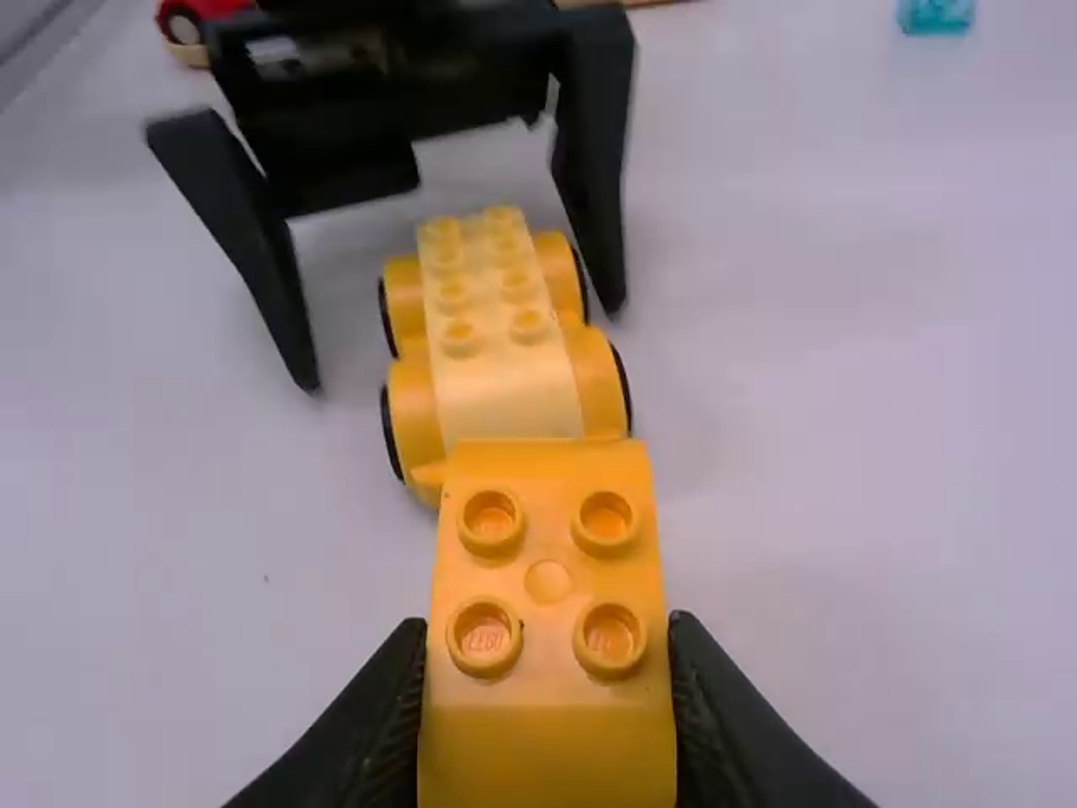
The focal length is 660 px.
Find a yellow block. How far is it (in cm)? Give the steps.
Location: (547, 707)
Opposite edges: (429, 624), (665, 624)
Size in the image = 665 - 429 = 236 px
Real size: about 3.1 cm
Distance from the camera = focal length * real size / size in the image = 660 * 3.1 / 236 = 8.7 cm
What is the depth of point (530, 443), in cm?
10.7
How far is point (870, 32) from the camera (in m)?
0.39
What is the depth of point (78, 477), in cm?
19.0
